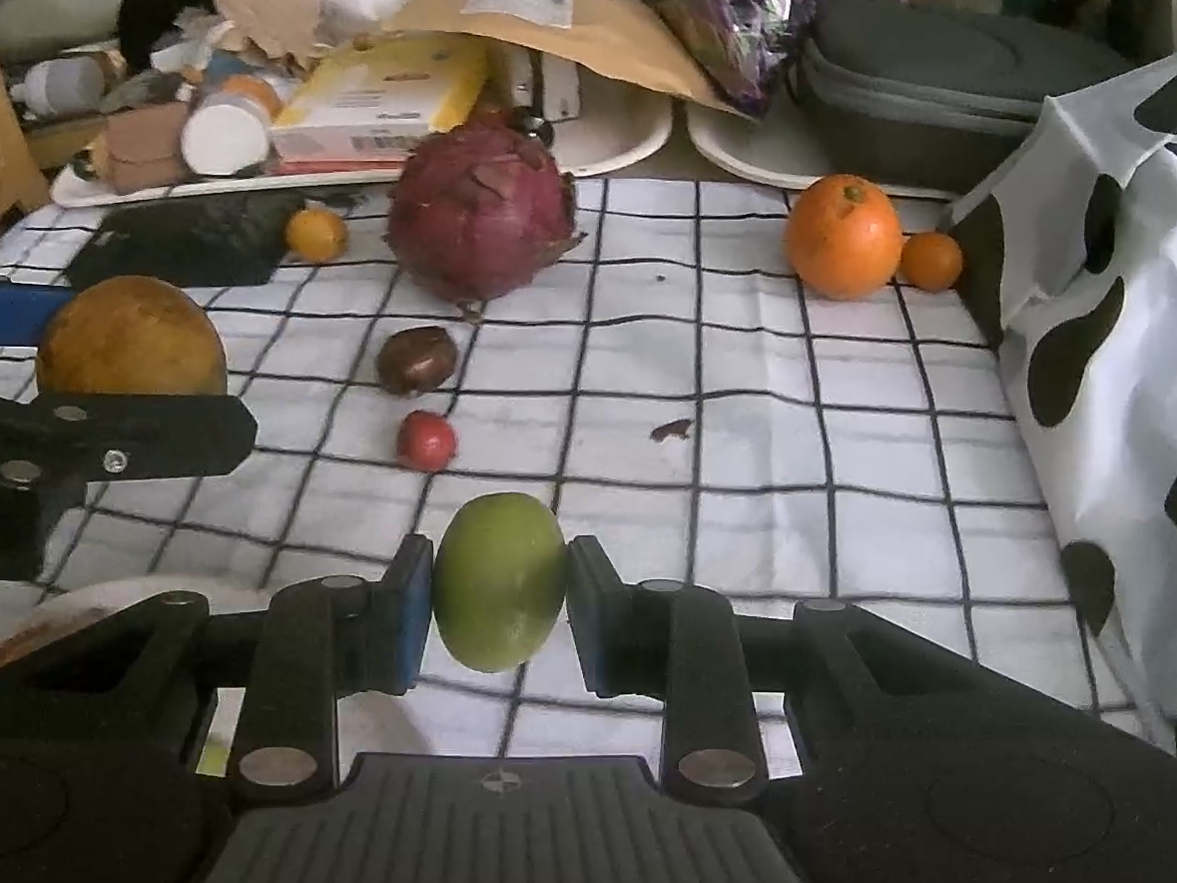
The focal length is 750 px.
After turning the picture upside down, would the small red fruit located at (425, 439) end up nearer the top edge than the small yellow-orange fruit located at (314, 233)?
Yes

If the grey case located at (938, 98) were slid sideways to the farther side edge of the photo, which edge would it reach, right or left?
Left

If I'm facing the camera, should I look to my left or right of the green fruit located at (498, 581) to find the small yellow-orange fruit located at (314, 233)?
Right

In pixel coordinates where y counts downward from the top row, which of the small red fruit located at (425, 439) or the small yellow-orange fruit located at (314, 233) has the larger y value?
The small red fruit

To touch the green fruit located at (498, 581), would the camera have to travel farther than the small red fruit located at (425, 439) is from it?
No

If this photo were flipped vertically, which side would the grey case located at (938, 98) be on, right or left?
Right

